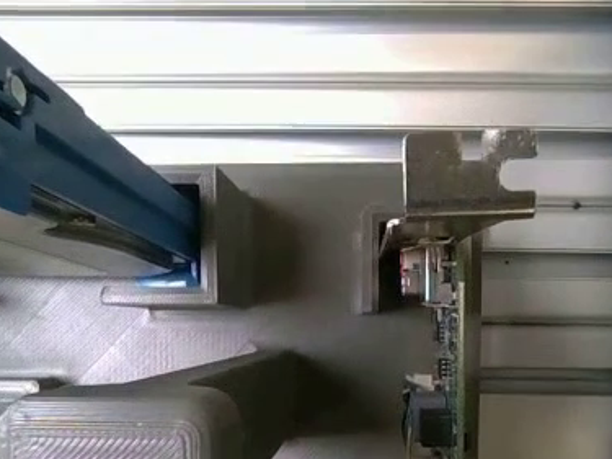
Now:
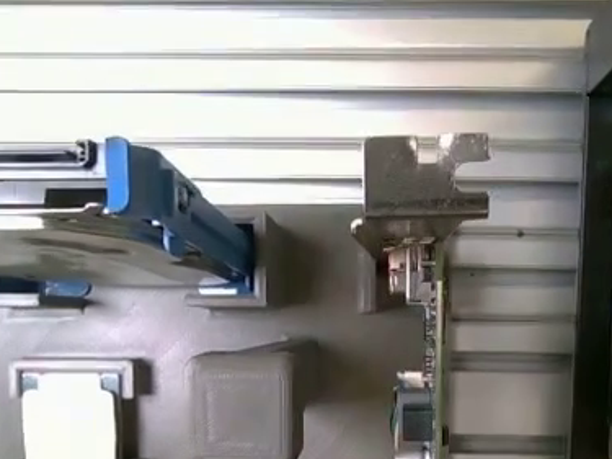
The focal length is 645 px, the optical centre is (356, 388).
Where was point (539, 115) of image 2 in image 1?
[606, 39]
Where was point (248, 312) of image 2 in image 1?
[201, 313]
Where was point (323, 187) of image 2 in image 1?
[312, 142]
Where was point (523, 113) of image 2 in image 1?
[584, 37]
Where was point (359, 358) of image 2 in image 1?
[356, 376]
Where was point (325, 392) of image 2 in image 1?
[311, 422]
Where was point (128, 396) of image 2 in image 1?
hidden
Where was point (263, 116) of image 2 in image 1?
[223, 43]
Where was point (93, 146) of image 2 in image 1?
out of view
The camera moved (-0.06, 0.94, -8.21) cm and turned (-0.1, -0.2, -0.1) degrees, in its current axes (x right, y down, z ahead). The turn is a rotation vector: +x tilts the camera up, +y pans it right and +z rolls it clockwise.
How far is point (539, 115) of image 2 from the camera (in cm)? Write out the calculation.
Same point in image 1: (606, 39)
Lens distortion: small
Corrected for the turn = (606, 39) rotated by (0.1, 0.2, 0.1) degrees = (609, 38)
Disparity in y = 38 - 115 = -77 px
Pixels from centre = 38 - 388 = -350 px
Depth = (focal length * move down - pixels from centre * move ahead) / disparity = (645 * 0.94 - (-350) * (-8.21)) / (-77) = (606.3 - 2873.5) / (-77) = -2267.2 / (-77) = 29.4 cm
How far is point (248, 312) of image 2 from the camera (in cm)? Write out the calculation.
Same point in image 1: (201, 313)
Lens distortion: small
Corrected for the turn = (201, 313) rotated by (0.1, 0.2, 0.1) degrees = (203, 312)
Disparity in x = 203 - 248 = -45 px
Pixels from centre = 203 - 356 = -153 px
Depth = (focal length * move right - pixels from centre * move ahead) / disparity = (645 * (-0.06) - (-153) * (-8.21)) / (-45) = (-38.7 - 1256.13) / (-45) = -1294.83 / (-45) = 28.8 cm
